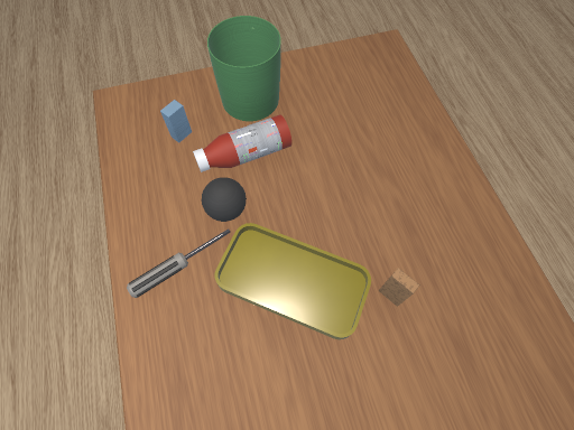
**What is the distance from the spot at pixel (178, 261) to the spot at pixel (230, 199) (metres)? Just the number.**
0.10

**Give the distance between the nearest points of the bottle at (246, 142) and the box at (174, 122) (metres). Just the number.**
0.05

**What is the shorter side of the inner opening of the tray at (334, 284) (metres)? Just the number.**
0.08

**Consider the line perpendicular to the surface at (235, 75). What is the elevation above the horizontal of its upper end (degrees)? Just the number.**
1

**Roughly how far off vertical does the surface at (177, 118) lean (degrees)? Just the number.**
1

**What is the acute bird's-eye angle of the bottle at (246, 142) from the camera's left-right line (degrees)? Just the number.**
24

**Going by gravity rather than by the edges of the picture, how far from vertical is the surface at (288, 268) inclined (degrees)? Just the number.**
90

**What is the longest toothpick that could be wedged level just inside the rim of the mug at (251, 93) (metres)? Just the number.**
0.09

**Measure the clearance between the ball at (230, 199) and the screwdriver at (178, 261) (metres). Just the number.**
0.01

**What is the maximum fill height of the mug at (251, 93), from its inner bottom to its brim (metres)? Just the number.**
0.10

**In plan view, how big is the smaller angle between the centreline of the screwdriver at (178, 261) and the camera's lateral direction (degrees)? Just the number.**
35

